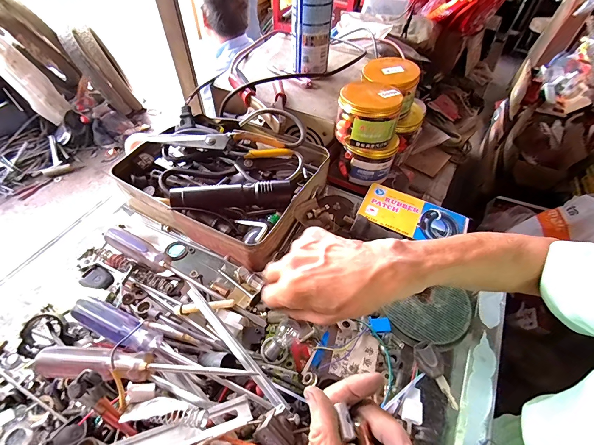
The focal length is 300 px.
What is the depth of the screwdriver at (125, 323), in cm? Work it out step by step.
Edge pixels: (70, 309), (277, 397)
Real size parallel to the image plane: about 21.1 cm
Apparent size = sqrt((277 - 70)^2 + (397 - 309)^2) = 225 px
Distance from the camera = focal length * real size / apparent size = 300 * 21.1 / 225 = 28.1 cm
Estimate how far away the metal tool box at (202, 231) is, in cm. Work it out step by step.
Edge pixels: (109, 172), (328, 171)
Real size parallel to the image plane: about 30.6 cm
Apparent size = sqrt((328 - 109)^2 + (172 - 171)^2) = 219 px
Distance from the camera = focal length * real size / apparent size = 300 * 30.6 / 219 = 41.9 cm
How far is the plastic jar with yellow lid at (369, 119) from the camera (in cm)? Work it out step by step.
Edge pixels: (337, 115), (399, 115)
Real size parallel to the image plane: about 8.8 cm
Apparent size = 399 - 337 = 62 px
Distance from the camera = focal length * real size / apparent size = 300 * 8.8 / 62 = 42.6 cm
